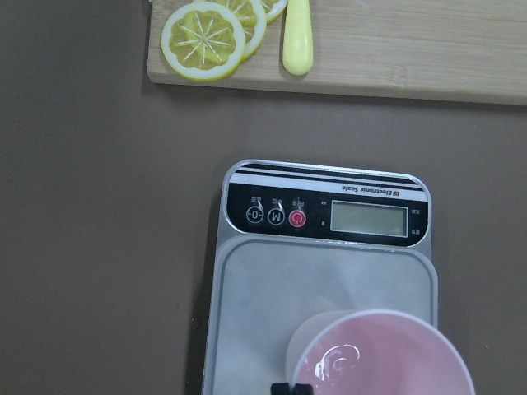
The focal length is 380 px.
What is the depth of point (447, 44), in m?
0.29
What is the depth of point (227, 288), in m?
0.24
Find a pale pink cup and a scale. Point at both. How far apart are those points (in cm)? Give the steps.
Pale pink cup: at (388, 362), depth: about 22.4 cm
Scale: at (272, 304), depth: about 24.2 cm
Gap in the image plane: about 7.3 cm
Depth gap = 24.2 - 22.4 = 1.8 cm
Total distance = sqrt(gap in the image plane^2 + depth gap^2) = sqrt(7.3^2 + 1.8^2) = 7.5 cm
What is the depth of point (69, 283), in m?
0.27
